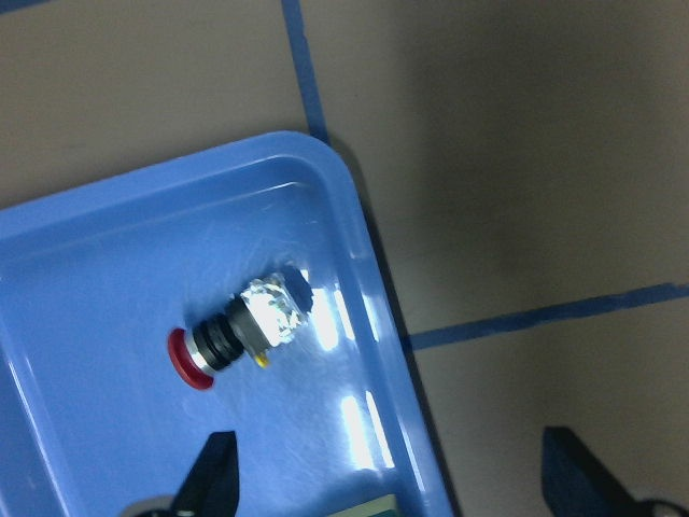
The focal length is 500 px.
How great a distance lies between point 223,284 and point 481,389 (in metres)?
0.164

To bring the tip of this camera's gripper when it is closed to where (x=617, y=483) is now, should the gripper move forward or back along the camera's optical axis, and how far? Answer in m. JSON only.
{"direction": "back", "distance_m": 0.048}

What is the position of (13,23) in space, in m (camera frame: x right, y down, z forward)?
(-0.194, -0.135, 0.285)

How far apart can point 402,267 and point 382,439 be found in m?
0.105

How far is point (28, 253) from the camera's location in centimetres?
28.5

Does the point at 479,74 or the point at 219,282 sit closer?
the point at 479,74

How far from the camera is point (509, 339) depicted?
0.947 ft

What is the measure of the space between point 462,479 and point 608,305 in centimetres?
13.4

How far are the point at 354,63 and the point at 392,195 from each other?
0.249 feet

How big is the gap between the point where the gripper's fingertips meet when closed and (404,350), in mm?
134

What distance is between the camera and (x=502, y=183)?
0.278 meters

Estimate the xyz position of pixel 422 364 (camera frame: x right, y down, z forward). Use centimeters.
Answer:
(4.3, 6.3, 29.3)

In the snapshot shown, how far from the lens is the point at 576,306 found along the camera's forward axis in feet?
0.931

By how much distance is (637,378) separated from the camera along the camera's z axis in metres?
0.286

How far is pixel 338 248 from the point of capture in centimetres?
27.6

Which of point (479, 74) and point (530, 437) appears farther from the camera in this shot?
point (530, 437)

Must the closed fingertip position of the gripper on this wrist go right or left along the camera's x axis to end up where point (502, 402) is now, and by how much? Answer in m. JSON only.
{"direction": "right", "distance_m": 0.078}

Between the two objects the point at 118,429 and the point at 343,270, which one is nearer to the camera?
the point at 343,270

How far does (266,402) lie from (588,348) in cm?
19.1

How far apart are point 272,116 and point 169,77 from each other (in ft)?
0.208

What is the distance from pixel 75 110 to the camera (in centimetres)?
28.9

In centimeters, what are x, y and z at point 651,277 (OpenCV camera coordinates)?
(17.0, 1.1, 27.9)

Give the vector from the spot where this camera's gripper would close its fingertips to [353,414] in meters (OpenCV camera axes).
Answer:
(-0.009, 0.035, 0.137)

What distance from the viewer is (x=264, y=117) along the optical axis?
0.282 meters

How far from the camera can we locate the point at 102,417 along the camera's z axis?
30.7 centimetres
